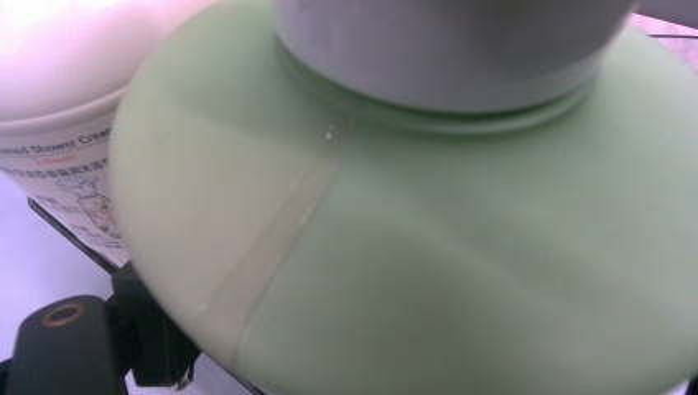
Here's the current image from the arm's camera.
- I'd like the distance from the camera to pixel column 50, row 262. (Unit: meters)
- Looks like 0.233 meters.
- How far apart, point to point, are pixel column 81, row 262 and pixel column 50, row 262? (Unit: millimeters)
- Roughly 21 millimeters.
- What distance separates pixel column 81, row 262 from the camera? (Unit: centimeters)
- Roughly 23.3 centimeters.
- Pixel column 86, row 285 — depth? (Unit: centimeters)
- It's 22.3 centimeters away.
